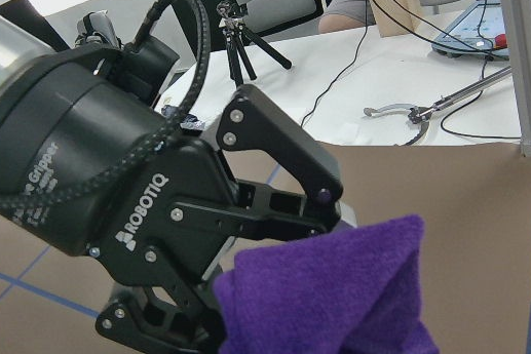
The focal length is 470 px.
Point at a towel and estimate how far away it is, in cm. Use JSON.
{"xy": [326, 301], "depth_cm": 13.7}
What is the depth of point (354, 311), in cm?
13.5
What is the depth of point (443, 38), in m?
1.13
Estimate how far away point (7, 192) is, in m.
0.19
